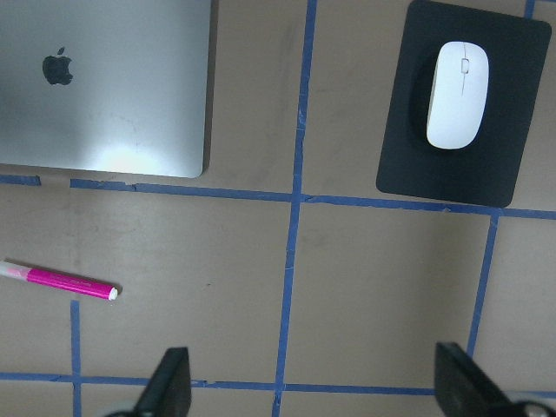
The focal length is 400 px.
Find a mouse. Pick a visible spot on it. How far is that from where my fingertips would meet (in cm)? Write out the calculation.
Where the fingertips would meet: at (309, 354), depth ≈ 16.0 cm
Mouse: at (458, 95), depth ≈ 42.4 cm
Ahead = object depth − fingertip depth = 42.4 − 16.0 = 26.4 cm
Right of the fingertips ≈ 17.6 cm
Down from the fingertips ≈ -17.7 cm
Distance = √(ahead² + right² + down²) = √(26.4² + 17.6² + (-17.7)²) = 36.3 cm
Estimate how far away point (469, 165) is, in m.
0.463
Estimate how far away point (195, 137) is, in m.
0.433
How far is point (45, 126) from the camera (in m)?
0.422
